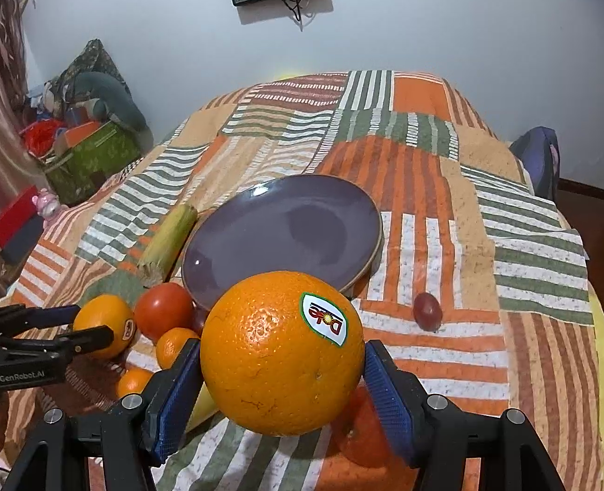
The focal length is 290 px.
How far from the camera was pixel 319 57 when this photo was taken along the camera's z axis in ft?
3.626

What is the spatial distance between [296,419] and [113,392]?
0.580ft

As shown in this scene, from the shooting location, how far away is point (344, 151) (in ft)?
1.247

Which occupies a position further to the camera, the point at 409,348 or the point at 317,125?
the point at 317,125

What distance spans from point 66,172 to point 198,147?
1252 millimetres

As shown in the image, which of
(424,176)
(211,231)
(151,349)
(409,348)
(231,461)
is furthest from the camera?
(424,176)

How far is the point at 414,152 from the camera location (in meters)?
0.388

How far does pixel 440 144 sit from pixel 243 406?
1.446 feet

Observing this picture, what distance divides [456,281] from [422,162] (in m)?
0.228

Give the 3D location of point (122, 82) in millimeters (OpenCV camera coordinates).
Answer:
(-970, -954, 1197)

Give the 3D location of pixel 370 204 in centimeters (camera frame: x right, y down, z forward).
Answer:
(6.4, -3.9, 26.6)

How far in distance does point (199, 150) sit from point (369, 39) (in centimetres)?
102.3

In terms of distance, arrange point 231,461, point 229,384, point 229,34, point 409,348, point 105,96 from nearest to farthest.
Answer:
point 229,384 < point 231,461 < point 409,348 < point 229,34 < point 105,96

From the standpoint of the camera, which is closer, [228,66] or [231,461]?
[231,461]

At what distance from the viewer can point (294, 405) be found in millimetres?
86

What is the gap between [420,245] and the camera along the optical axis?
0.785 feet

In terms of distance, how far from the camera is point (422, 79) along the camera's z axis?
546 millimetres

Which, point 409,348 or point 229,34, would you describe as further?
point 229,34

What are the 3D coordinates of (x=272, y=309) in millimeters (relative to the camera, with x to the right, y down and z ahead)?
(-10, 22, 96)

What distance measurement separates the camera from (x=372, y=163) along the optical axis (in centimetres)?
37.5

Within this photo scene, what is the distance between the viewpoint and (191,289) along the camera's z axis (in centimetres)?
24.0

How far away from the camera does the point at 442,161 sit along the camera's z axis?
1.244ft

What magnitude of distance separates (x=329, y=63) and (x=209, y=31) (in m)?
0.591
